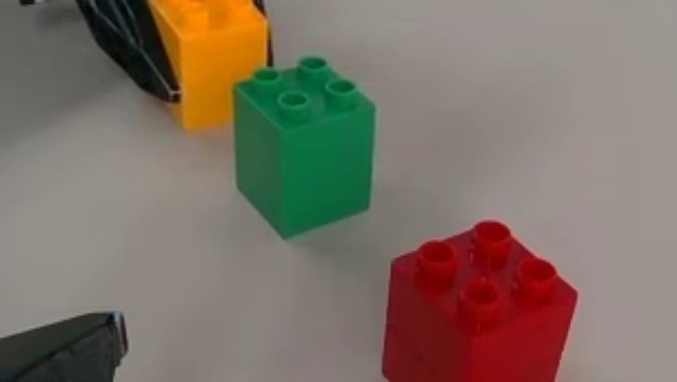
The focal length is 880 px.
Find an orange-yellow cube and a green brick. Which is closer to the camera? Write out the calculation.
Orange-yellow cube: at (214, 27), depth ≈ 28.7 cm
Green brick: at (302, 121), depth ≈ 24.9 cm
Compare the depths: 24.9 < 28.7
Closer to the camera: green brick
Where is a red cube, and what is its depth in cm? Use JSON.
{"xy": [480, 309], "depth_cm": 18.7}
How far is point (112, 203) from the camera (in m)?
0.29
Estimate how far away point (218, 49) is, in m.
0.29
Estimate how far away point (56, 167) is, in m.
0.30
